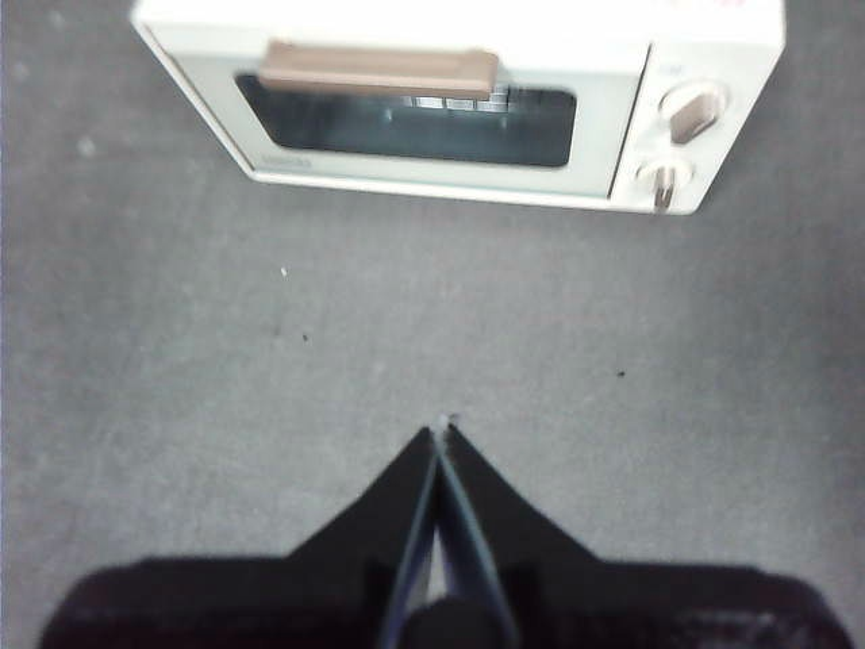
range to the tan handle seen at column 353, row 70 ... 33.5 cm
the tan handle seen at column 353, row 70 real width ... 2.3 cm
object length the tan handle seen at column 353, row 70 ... 13.0 cm
